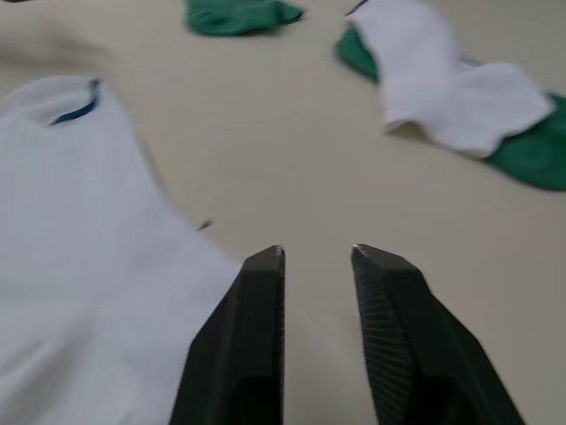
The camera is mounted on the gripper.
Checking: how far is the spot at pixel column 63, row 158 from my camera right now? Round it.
I'd say 20 cm.
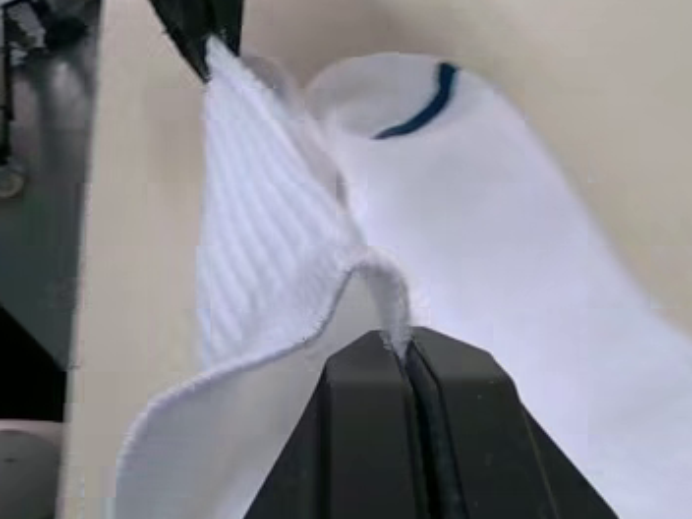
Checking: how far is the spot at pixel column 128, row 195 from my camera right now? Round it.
I'd say 26 cm.
